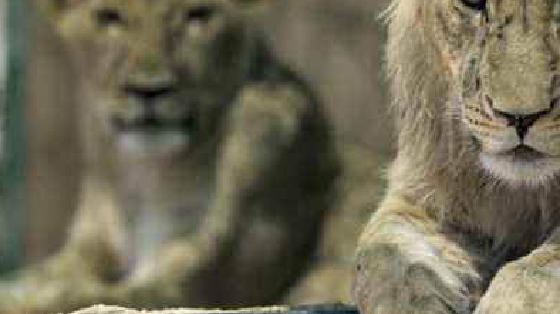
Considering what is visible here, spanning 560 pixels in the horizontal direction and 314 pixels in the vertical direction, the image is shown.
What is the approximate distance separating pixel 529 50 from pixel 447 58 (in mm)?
456

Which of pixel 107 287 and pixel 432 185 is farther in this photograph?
pixel 107 287

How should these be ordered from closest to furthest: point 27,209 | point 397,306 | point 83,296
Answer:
point 397,306 < point 83,296 < point 27,209

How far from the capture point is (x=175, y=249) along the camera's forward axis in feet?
36.1

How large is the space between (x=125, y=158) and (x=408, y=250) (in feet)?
17.9

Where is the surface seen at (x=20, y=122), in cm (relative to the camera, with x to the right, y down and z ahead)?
(-86, -11, 1253)

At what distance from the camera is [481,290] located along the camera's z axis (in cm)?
609

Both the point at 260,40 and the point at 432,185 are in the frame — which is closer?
the point at 432,185

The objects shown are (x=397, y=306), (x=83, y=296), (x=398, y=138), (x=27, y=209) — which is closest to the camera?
(x=397, y=306)

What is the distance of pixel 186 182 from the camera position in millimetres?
11311

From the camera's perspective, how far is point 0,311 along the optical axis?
10598 mm

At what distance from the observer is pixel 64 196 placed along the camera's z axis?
13.0 m

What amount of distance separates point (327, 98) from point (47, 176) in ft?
4.57

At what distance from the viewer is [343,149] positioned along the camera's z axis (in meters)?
11.3

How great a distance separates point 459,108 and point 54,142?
702 centimetres

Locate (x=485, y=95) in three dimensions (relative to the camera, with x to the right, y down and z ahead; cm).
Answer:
(31, -9, 563)

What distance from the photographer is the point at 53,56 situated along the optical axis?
12.8 meters

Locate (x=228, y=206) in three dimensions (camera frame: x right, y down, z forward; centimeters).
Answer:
(-15, 15, 1106)

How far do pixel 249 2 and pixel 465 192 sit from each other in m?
5.23

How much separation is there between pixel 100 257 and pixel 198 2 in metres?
0.89

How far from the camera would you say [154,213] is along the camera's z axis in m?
11.4

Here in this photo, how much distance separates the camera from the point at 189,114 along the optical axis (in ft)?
36.2
